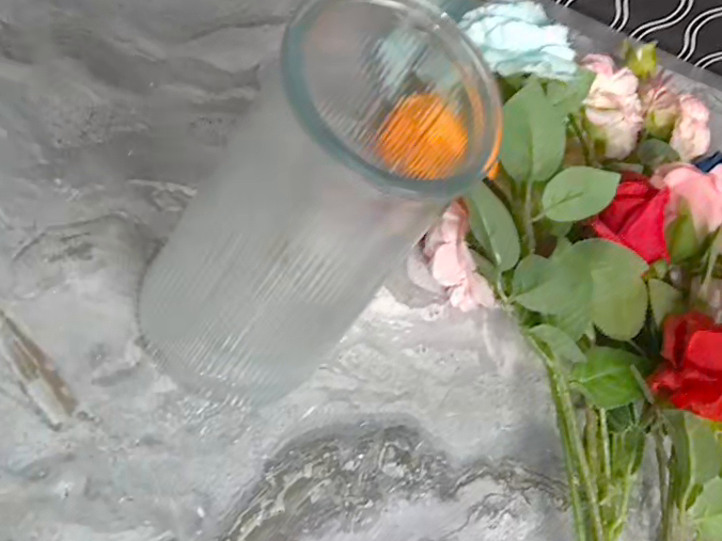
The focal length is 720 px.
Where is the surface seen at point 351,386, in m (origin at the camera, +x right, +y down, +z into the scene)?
(-0.001, 0.055, 0.392)

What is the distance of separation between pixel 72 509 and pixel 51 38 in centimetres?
20.6

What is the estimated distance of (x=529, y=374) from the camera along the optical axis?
0.432 m

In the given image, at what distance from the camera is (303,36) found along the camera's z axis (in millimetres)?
208

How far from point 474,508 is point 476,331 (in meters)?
0.095

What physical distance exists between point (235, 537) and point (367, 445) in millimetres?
71

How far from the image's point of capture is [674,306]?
39.2 cm

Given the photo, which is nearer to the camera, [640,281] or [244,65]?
[640,281]

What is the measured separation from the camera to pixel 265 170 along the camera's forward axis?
0.797 ft

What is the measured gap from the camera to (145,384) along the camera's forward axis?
1.188ft

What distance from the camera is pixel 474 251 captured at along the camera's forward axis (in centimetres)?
39.3

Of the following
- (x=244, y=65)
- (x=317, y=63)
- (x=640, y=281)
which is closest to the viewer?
(x=317, y=63)

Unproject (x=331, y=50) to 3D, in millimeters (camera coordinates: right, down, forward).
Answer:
(-6, -59, 217)

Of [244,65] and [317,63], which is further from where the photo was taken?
[244,65]

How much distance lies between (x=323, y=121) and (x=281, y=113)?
0.097ft

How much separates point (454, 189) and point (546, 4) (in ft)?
1.410

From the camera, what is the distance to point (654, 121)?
481mm

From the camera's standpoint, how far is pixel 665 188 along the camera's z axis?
403mm

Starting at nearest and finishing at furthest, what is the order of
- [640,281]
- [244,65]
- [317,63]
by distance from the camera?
1. [317,63]
2. [640,281]
3. [244,65]

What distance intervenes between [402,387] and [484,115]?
207mm

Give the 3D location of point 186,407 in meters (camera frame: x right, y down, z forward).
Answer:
(-0.072, 0.057, 0.364)

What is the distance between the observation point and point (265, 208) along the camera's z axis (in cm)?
25.3
